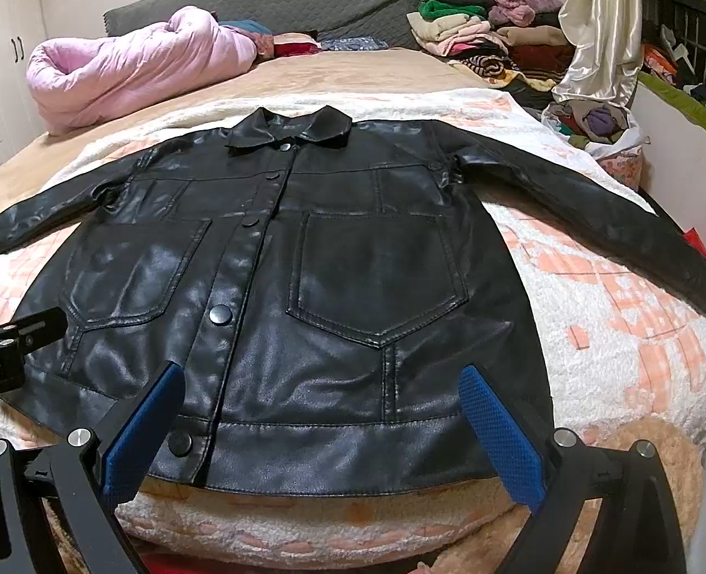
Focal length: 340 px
quick q: the spot at (407, 267) farther from cam than the spot at (493, 102)?
A. Yes B. No
=> B
quick q: the spot at (123, 315) farther from cam than the spot at (550, 450)?
A. Yes B. No
=> A
quick q: the spot at (350, 26) farther from cam than the spot at (574, 383)?
A. Yes B. No
=> A
Estimate depth: the spot at (306, 278).
A. 5 inches B. 10 inches
=> B
